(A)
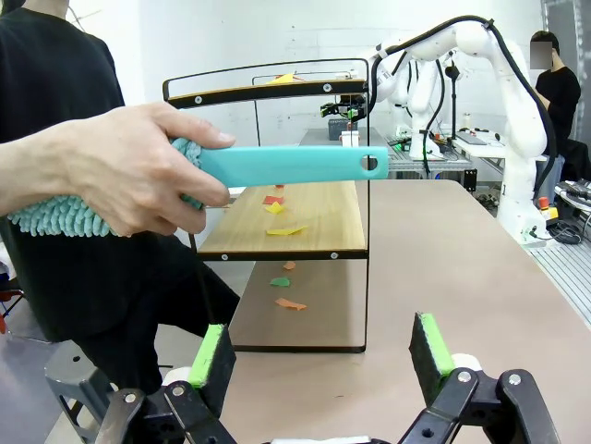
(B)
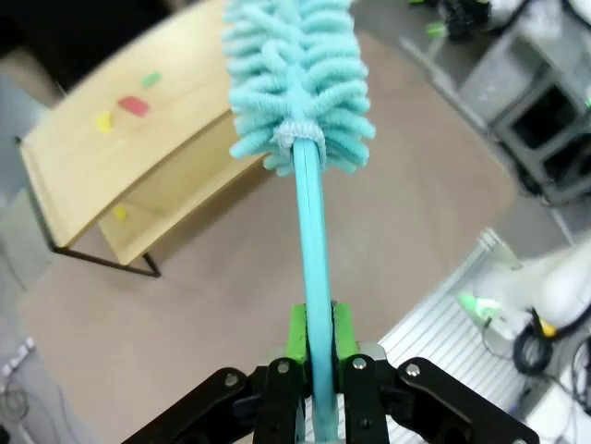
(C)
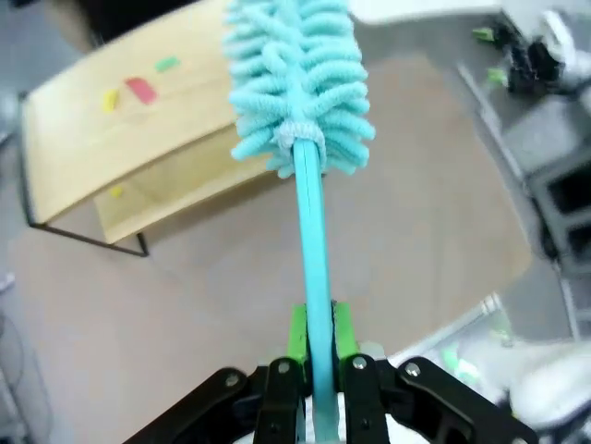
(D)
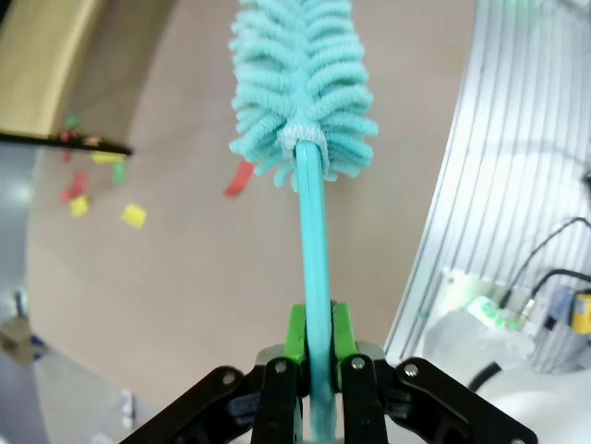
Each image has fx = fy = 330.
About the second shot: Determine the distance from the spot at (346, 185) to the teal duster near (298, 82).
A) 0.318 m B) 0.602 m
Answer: B) 0.602 m
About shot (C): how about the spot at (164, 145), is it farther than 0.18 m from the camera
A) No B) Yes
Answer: B) Yes
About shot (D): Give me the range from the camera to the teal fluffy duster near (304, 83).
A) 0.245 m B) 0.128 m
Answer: B) 0.128 m
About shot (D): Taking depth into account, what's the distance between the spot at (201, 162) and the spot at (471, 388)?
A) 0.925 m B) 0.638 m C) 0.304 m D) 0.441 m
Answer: D) 0.441 m
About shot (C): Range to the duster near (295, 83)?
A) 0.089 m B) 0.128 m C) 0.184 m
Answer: B) 0.128 m
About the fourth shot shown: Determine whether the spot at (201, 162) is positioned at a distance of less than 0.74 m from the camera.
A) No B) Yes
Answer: B) Yes
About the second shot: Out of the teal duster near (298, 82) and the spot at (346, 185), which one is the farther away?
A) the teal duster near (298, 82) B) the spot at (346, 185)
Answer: B) the spot at (346, 185)
